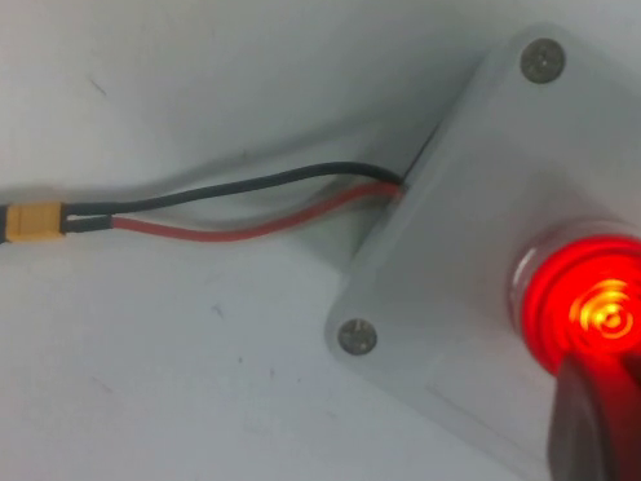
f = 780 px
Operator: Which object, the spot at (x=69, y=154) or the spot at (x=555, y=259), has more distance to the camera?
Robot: The spot at (x=69, y=154)
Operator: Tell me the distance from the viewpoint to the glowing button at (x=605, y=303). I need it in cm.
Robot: About 13.2cm
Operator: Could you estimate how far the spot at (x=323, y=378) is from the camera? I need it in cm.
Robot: About 21.9cm
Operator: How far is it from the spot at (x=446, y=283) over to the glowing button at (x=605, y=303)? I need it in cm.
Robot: About 2.9cm
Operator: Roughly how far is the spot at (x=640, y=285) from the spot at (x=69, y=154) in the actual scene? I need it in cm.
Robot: About 15.5cm
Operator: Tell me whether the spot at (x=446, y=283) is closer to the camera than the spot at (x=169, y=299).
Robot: Yes
